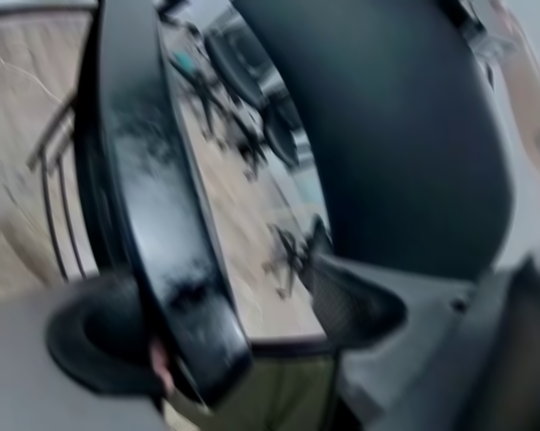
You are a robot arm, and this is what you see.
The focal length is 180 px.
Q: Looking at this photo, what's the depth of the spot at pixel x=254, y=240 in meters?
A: Approximately 1.55 m.
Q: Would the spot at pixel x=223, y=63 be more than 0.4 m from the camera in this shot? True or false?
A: true
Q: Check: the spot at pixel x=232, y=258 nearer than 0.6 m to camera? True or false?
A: false
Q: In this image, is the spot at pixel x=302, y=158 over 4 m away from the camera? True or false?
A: false
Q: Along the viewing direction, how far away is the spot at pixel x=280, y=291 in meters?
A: Maybe 1.80 m.
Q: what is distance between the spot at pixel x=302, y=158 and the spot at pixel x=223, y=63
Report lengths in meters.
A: About 1.76 m, straight-line.
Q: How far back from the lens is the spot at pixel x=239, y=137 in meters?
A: 1.61 m from the camera.
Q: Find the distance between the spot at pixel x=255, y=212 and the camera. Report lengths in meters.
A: It's 1.65 m away.
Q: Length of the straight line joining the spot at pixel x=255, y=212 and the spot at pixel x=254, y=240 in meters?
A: 0.26 m
